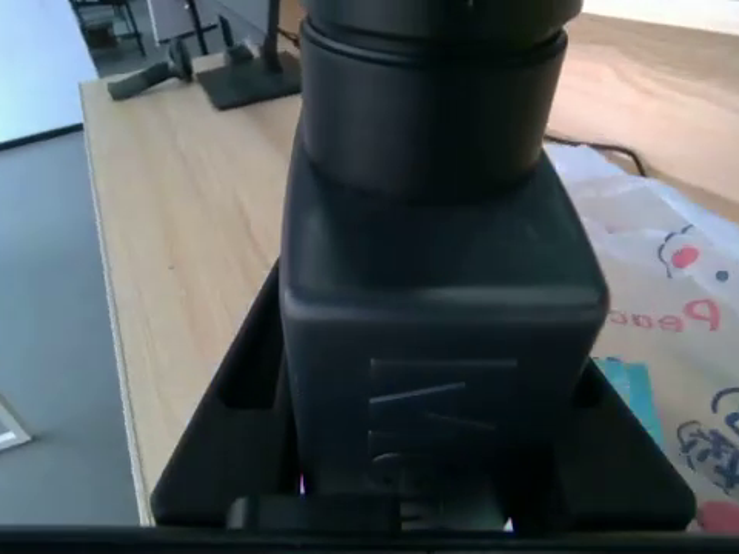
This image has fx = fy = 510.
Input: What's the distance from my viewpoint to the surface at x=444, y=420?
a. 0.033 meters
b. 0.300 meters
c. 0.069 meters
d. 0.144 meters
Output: c
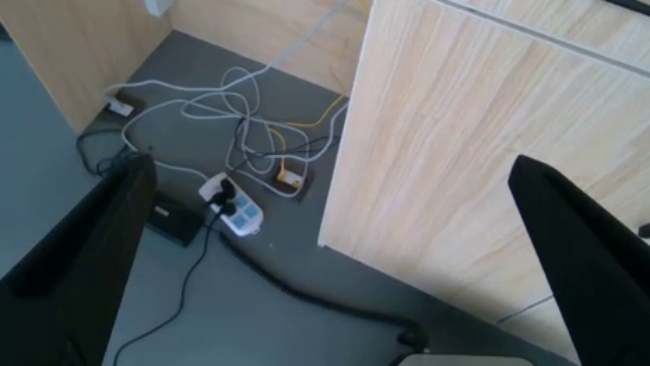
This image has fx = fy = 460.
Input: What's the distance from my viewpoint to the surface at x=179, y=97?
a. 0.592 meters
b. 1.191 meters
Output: b
